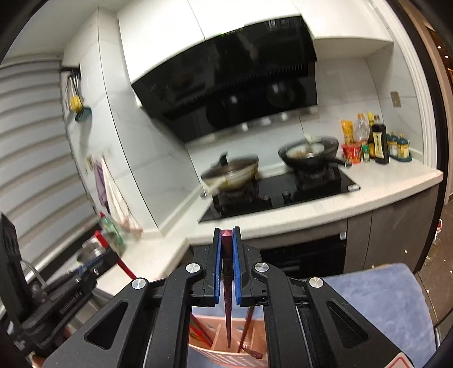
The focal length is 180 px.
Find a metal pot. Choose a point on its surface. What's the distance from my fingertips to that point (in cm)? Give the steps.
Where the fingertips would meet: at (229, 238), depth ~ 12.9 cm
Metal pot: at (232, 175), depth ~ 80.9 cm
Forward = object depth - fingertip depth = 80.9 - 12.9 = 68.0 cm
Right of the fingertips ~ 1.9 cm
Down from the fingertips ~ -10.4 cm
Straight-line distance = sqrt(forward**2 + right**2 + down**2) = sqrt(68.0**2 + 1.9**2 + (-10.4)**2) = 68.8 cm
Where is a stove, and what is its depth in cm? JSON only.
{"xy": [293, 182], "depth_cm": 88.8}
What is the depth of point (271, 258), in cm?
70.1
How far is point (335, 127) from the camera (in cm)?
92.3
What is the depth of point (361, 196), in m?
0.539
